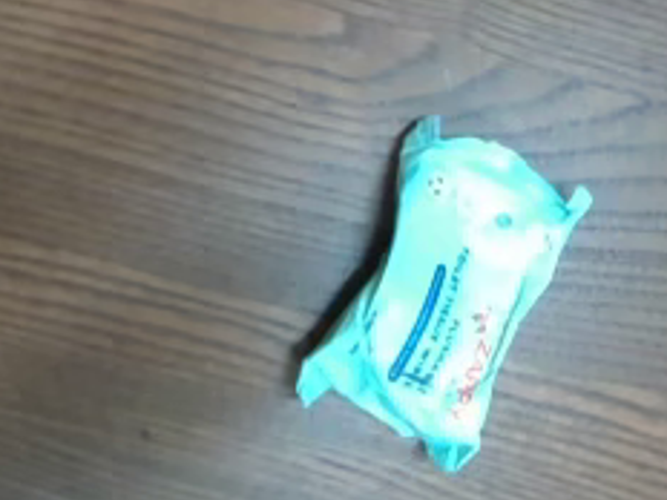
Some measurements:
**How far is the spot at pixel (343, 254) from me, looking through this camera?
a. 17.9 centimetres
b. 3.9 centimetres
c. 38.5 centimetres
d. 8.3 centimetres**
c. 38.5 centimetres

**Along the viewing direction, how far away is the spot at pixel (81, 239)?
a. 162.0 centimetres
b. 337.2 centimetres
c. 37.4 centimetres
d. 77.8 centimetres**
c. 37.4 centimetres

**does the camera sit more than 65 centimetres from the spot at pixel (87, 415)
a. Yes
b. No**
b. No

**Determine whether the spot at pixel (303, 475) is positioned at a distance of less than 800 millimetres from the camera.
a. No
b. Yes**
b. Yes

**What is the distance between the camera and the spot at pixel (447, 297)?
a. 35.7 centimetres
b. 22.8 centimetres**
a. 35.7 centimetres

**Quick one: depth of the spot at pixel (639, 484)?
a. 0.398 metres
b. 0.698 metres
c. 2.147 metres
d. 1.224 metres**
a. 0.398 metres

